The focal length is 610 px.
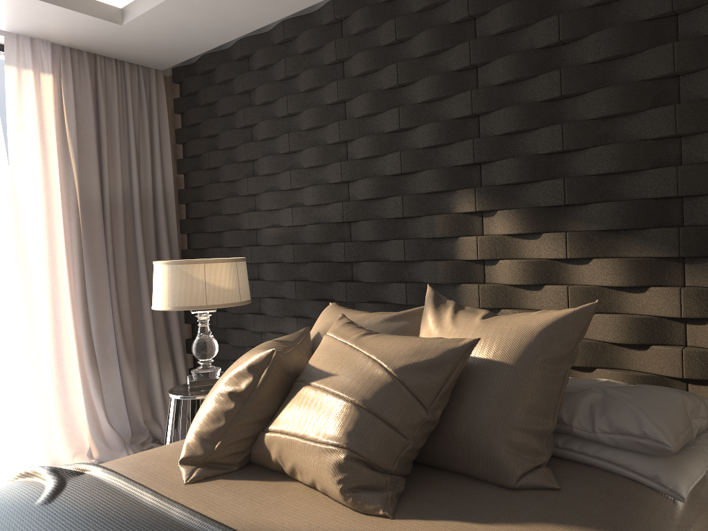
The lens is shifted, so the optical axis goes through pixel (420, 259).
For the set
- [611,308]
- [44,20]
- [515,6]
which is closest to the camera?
[611,308]

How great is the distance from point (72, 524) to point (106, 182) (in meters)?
2.73

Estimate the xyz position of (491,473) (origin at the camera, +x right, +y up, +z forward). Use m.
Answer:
(0.19, -0.57, 1.61)

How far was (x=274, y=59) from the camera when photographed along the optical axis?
333 centimetres

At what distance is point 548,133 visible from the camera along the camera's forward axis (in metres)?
2.28

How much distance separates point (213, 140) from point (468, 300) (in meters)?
2.16

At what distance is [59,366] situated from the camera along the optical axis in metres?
3.45

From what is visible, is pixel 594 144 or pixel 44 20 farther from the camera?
pixel 44 20

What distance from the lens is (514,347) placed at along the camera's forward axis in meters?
1.71

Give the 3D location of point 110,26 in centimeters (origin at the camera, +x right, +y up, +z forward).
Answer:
(-166, 125, 326)

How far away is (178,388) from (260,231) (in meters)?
0.99

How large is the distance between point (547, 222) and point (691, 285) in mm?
561

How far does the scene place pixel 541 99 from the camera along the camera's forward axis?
2297 mm

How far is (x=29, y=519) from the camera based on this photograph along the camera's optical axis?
1.50 meters

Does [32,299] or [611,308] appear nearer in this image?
[611,308]

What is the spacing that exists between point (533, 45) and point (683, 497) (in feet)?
5.36

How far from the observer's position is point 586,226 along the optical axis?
2.22 m

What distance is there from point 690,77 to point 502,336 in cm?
106

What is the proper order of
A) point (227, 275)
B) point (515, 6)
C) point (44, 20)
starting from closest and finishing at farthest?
point (515, 6) < point (227, 275) < point (44, 20)

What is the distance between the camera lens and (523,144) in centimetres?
238

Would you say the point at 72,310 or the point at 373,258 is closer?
the point at 373,258

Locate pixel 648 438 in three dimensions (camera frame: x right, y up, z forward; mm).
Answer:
(604, -475, 1618)

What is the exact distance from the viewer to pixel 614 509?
1487 millimetres
